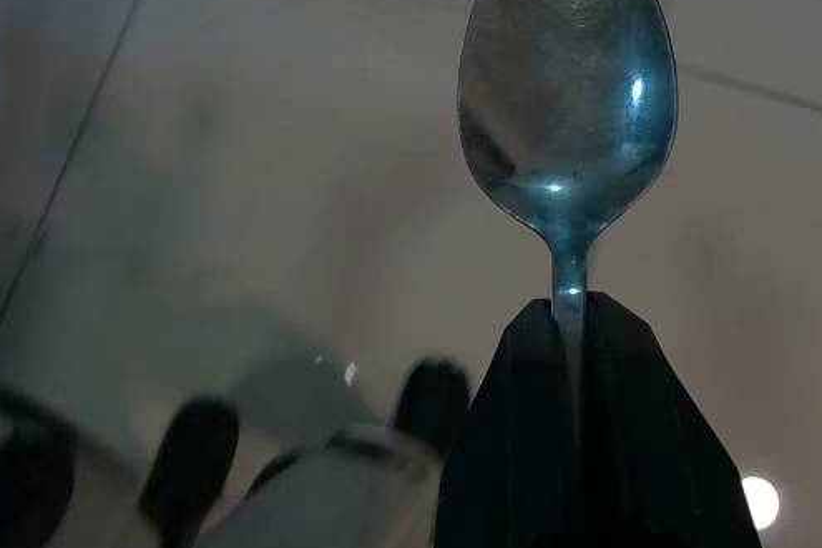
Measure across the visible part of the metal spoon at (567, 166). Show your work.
True size ≈ 3.8 cm
Edges: (467, 166), (663, 166)
Apparent size = 663 − 467 = 196 px
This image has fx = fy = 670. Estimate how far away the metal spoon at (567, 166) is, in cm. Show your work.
Distance = focal length × true size / apparent size = 670 × 3.8 / 196 = 13.0 cm
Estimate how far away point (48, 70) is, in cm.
85.1
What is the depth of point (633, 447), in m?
0.071
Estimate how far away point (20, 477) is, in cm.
33.0
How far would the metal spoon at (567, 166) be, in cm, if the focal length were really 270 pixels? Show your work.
Distance = focal length × true size / apparent size = 270 × 3.8 / 196 = 5.2 cm
